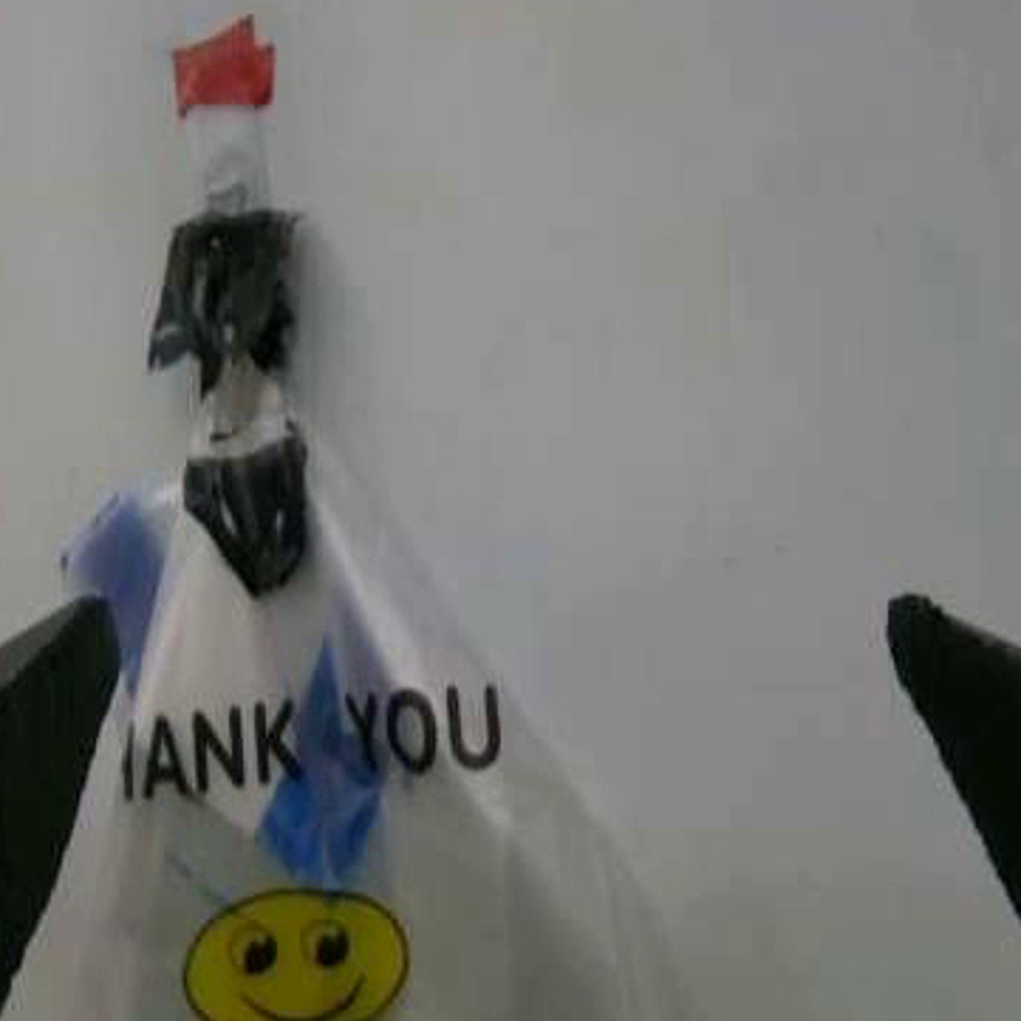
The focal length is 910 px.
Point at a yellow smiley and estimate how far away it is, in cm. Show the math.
Position in the image: (289, 968)
Endpoints: (188, 967), (408, 967)
Apparent size = 408 - 188 = 220 px
Real size ≈ 11.0 cm
Depth = focal length · real size / apparent size = 910 · 11.0 / 220 = 45.5 cm
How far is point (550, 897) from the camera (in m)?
0.416
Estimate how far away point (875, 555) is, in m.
0.356
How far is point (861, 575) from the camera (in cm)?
35.9
